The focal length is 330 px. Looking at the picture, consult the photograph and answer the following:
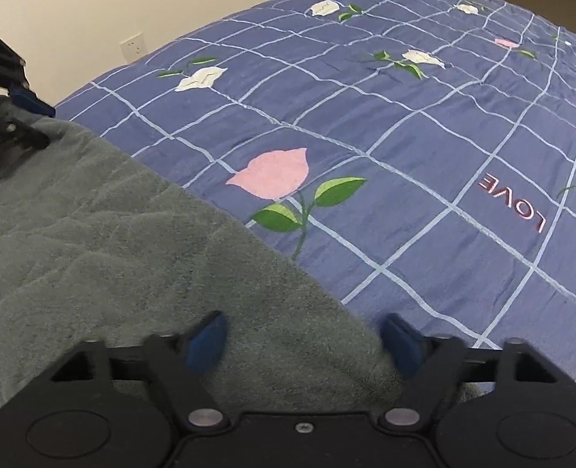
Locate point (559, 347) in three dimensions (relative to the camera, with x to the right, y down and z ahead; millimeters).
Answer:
(154, 64, 136)

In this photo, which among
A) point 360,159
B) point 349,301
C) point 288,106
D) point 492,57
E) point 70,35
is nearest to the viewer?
point 349,301

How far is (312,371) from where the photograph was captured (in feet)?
0.424

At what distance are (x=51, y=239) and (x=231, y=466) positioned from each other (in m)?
0.193

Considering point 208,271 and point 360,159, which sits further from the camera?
point 360,159

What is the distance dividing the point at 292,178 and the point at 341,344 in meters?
0.115

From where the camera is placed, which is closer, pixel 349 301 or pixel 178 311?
pixel 178 311

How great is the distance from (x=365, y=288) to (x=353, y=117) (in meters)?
0.144

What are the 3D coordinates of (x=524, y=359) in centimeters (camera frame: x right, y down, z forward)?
(6.4, 3.4, 7.0)

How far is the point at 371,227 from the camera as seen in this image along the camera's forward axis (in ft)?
0.623

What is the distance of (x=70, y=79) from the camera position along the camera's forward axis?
832 mm

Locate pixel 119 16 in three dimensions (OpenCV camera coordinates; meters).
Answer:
(-0.557, -0.704, 0.820)

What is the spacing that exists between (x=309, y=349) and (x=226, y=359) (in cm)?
3.4

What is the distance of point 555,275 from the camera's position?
0.533ft

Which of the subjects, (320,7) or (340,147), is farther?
(320,7)

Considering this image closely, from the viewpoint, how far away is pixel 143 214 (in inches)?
6.98

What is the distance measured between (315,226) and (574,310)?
6.84 inches

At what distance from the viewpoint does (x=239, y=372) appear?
0.126 meters

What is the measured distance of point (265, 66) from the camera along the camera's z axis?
0.307 m

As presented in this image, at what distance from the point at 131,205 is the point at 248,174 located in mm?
78

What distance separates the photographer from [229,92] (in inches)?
11.14

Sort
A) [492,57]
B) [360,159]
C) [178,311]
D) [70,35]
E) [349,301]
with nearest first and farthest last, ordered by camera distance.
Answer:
[178,311] → [349,301] → [360,159] → [492,57] → [70,35]

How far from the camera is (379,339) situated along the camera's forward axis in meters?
0.138
